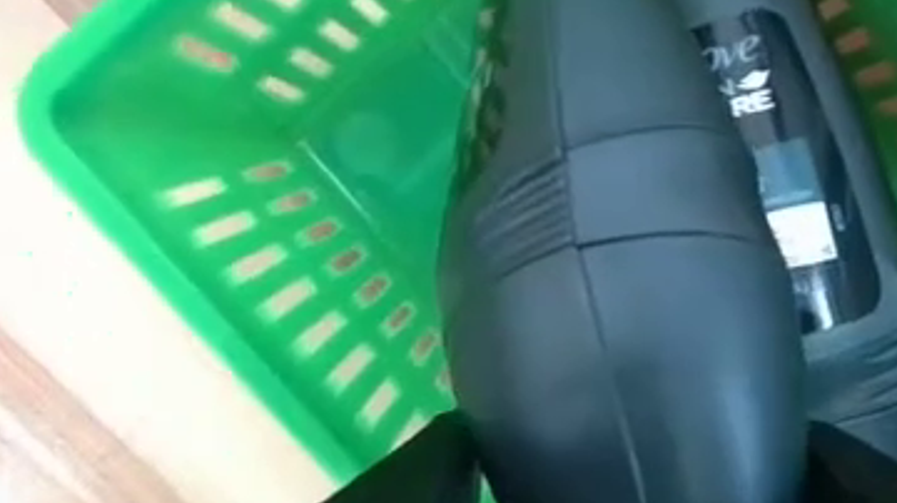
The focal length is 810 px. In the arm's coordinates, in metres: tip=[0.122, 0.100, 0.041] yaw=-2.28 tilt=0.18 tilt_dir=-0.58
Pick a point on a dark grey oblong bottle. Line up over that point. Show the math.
Dark grey oblong bottle: pixel (614, 324)
Where the gripper would land: (628, 441)
Gap right in the picture ≈ -0.003 m
Gap up in the picture ≈ 0.020 m
Picture right, in the arm's axes = (cos(yaw), sin(yaw)) = (cos(-2.28), sin(-2.28)) = (-0.651, -0.759)
Picture up, in the arm's axes = (-sin(yaw), cos(yaw)) = (0.759, -0.651)
Move = gap right * picture right + gap up * picture up = -0.003 * (-0.651, -0.759) + 0.020 * (0.759, -0.651) = (0.017, -0.011) m
Goal = tip + move = (0.122, 0.100) + (0.017, -0.011) = (0.139, 0.089) m
Length of the move = sqrt(0.017^2 + (-0.011)^2) = 0.02025 m
Lined up before moving (within 0.02 m)? 0.02025 >= 0.02, so no
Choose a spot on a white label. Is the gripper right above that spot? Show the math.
White label: pixel (788, 202)
Where the gripper would land: (628, 441)
Gap right in the picture ≈ 0.024 m
Gap up in the picture ≈ 0.031 m
Picture right, in the arm's axes = (cos(yaw), sin(yaw)) = (cos(-2.28), sin(-2.28)) = (-0.651, -0.759)
Picture up, in the arm's axes = (-sin(yaw), cos(yaw)) = (0.759, -0.651)
Move = gap right * picture right + gap up * picture up = 0.024 * (-0.651, -0.759) + 0.031 * (0.759, -0.651) = (0.008, -0.038) m
Goal = tip + move = (0.122, 0.100) + (0.008, -0.038) = (0.130, 0.062) m
Length of the move = sqrt(0.008^2 + (-0.038)^2) = 0.039 m
Lined up (within 0.02 m)? 0.039 >= 0.02, so no
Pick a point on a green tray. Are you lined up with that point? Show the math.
Green tray: pixel (203, 128)
Where the gripper would land: (628, 441)
Gap right in the picture ≈ -0.066 m
Gap up in the picture ≈ 0.042 m
Picture right, in the arm's axes = (cos(yaw), sin(yaw)) = (cos(-2.28), sin(-2.28)) = (-0.651, -0.759)
Picture up, in the arm's axes = (-sin(yaw), cos(yaw)) = (0.759, -0.651)
Move = gap right * picture right + gap up * picture up = -0.066 * (-0.651, -0.759) + 0.042 * (0.759, -0.651) = (0.075, 0.023) m
Goal = tip + move = (0.122, 0.100) + (0.075, 0.023) = (0.197, 0.123) m
Length of the move = sqrt(0.075^2 + 0.023^2) = 0.078 m
Lined up (within 0.02 m)? 0.078 >= 0.02, so no
